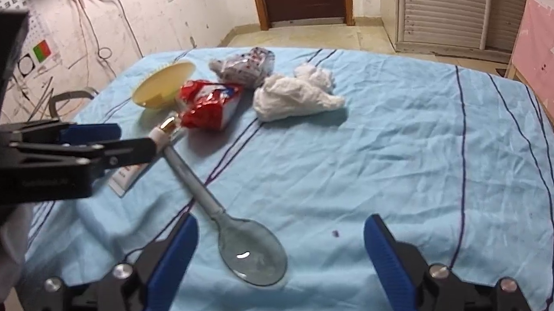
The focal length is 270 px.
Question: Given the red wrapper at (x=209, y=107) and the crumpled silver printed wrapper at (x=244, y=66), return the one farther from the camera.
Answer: crumpled silver printed wrapper

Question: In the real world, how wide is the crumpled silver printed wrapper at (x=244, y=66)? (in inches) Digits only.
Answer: 2.2

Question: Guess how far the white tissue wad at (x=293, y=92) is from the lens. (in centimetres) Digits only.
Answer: 21.0

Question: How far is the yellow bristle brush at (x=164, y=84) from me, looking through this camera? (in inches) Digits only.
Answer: 9.9

